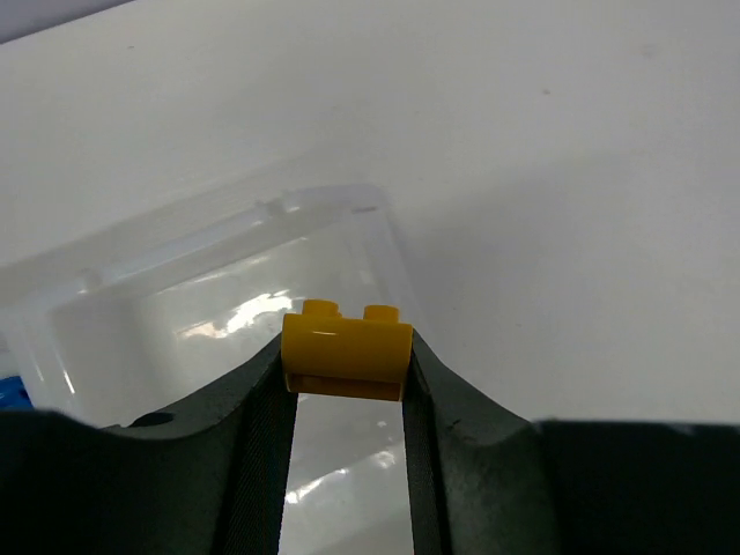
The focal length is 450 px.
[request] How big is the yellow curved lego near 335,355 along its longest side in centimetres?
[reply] 3
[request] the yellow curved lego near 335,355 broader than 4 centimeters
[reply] Nope.
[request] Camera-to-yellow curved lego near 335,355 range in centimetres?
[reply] 12
